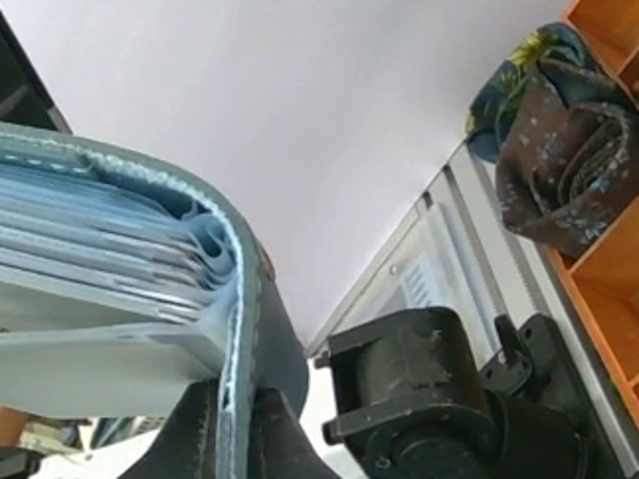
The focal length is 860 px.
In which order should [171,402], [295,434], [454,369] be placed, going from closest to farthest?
1. [295,434]
2. [171,402]
3. [454,369]

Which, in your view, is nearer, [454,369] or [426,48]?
[454,369]

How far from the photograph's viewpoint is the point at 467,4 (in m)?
0.647

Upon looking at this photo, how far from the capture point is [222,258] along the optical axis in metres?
0.121

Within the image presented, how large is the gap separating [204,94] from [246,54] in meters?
0.045

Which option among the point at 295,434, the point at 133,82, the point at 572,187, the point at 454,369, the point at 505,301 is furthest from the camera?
the point at 133,82

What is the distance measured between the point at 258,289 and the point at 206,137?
1.902ft

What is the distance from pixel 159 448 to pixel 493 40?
60.6 centimetres

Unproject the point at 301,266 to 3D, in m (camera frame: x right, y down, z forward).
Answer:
(-0.018, 0.025, 0.785)

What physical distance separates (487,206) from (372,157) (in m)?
0.114

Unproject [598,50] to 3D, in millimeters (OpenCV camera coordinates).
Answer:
(167, -113, 541)

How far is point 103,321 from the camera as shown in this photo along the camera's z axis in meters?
0.129

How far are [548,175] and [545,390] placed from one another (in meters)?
0.127

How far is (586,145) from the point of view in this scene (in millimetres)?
505

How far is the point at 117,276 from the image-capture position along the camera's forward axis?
0.395 ft

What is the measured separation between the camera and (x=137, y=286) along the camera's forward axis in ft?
0.397

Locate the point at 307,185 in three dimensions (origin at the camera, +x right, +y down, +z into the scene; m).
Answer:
(-0.012, -0.045, 0.729)

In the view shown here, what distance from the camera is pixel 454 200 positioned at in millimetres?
698

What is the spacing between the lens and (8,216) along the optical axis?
119 millimetres

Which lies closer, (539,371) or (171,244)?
(171,244)

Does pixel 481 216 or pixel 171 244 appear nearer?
pixel 171 244

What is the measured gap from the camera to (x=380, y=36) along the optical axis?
0.655 metres

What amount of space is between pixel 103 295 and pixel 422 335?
318mm
